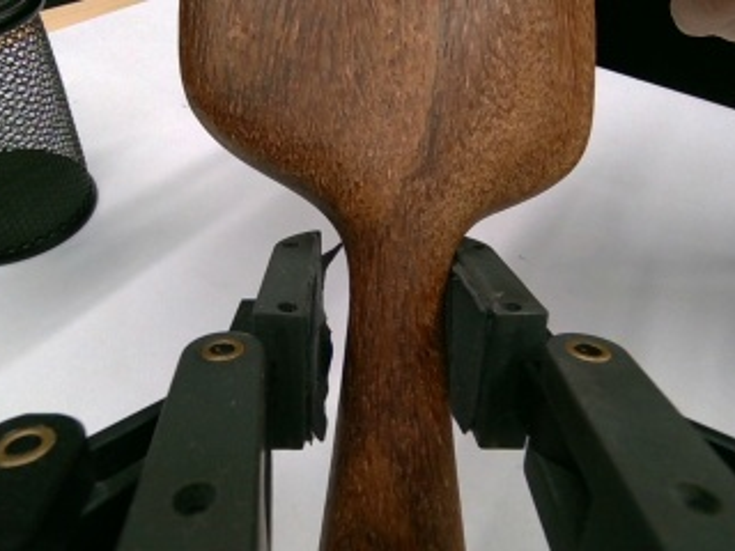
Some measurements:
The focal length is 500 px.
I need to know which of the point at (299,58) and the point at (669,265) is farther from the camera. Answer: The point at (669,265), it's more distant.
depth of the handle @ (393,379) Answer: Close to 8.5 cm.
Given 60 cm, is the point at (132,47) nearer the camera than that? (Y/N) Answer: Y
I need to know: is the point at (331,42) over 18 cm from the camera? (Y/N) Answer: N
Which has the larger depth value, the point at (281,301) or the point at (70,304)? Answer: The point at (70,304) is deeper.
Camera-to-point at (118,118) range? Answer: Around 30.0 cm.
